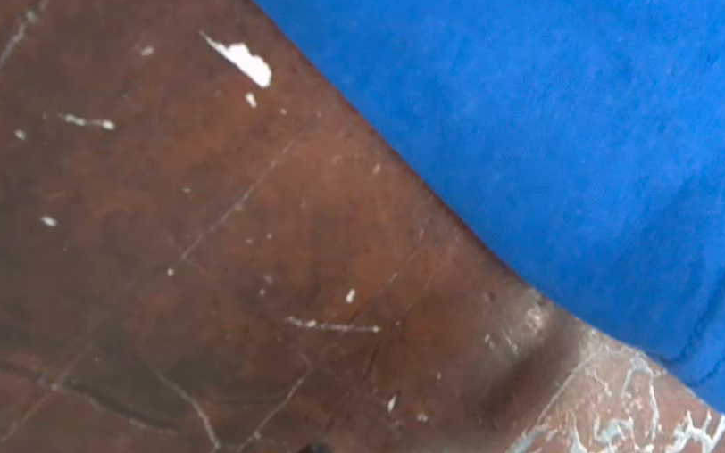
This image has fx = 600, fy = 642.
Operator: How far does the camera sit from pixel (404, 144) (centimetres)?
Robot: 12.4
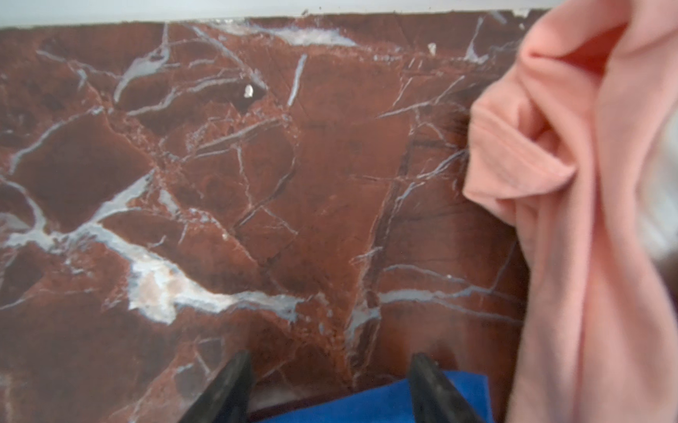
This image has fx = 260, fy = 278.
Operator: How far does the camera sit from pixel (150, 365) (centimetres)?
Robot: 9.3
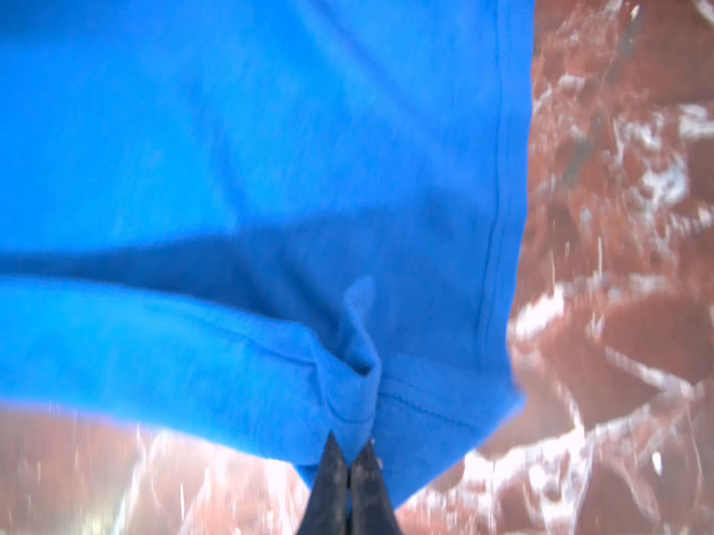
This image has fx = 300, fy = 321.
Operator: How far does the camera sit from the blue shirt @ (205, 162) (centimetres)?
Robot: 17.2
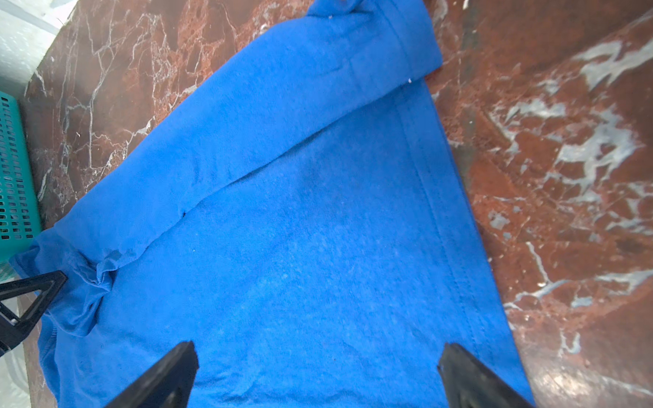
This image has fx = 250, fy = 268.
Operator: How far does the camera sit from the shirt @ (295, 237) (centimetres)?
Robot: 18.7
